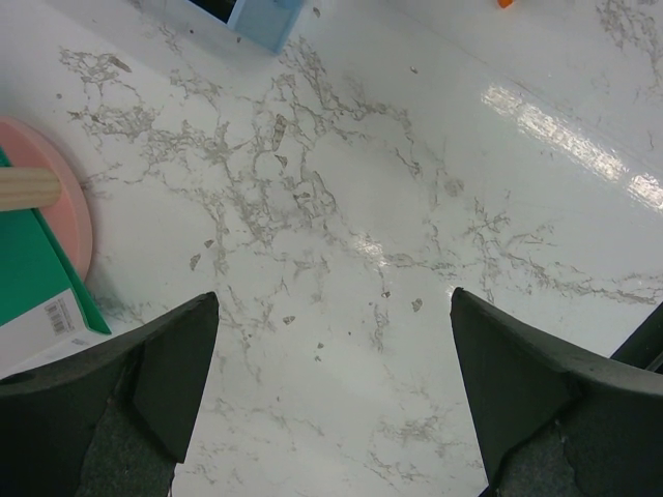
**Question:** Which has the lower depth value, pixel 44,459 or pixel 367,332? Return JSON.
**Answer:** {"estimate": "pixel 44,459"}

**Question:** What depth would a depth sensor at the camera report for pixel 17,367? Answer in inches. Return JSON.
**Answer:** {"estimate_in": 13.2}

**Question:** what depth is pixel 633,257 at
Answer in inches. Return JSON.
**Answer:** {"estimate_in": 11.1}

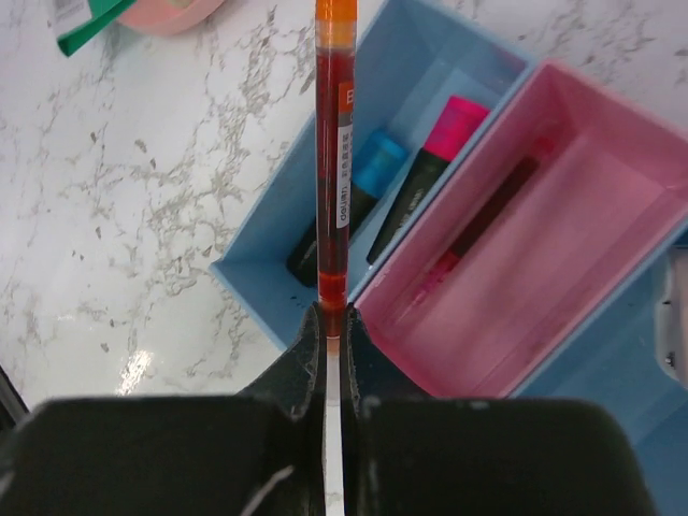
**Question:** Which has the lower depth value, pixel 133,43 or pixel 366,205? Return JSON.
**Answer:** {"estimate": "pixel 366,205"}

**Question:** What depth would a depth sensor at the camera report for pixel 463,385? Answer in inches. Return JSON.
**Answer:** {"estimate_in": 9.6}

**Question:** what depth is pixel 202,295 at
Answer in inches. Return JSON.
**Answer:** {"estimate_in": 12.9}

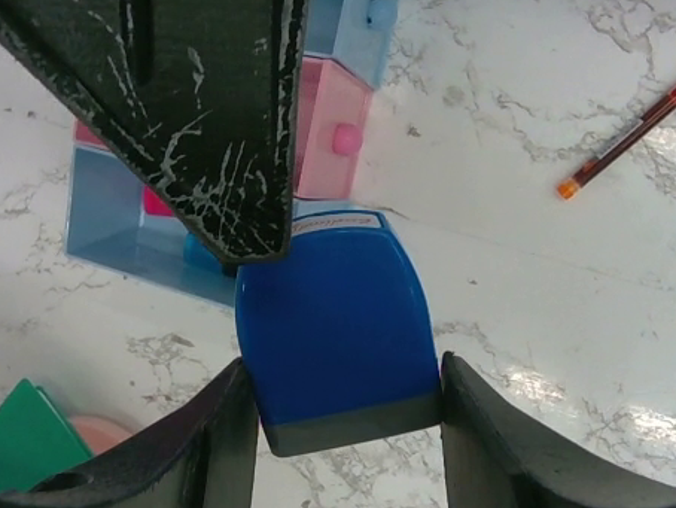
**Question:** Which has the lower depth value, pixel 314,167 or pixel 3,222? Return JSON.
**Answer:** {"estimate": "pixel 314,167"}

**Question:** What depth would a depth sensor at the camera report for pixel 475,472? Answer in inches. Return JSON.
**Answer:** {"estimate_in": 3.8}

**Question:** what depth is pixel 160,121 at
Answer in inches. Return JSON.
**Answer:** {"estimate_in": 3.5}

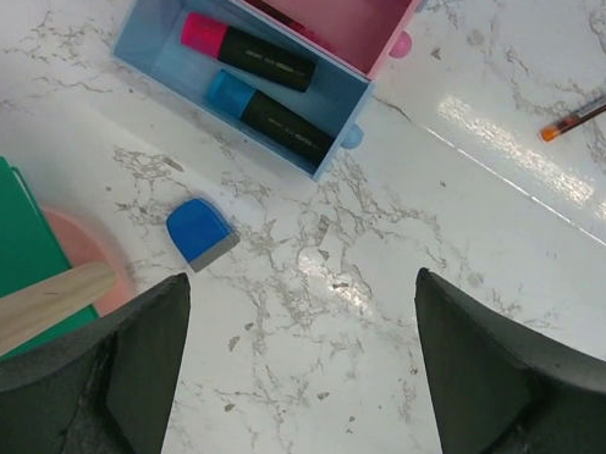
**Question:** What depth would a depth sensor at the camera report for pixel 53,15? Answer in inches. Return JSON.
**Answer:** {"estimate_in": 15.4}

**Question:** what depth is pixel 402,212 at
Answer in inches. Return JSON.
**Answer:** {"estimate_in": 15.6}

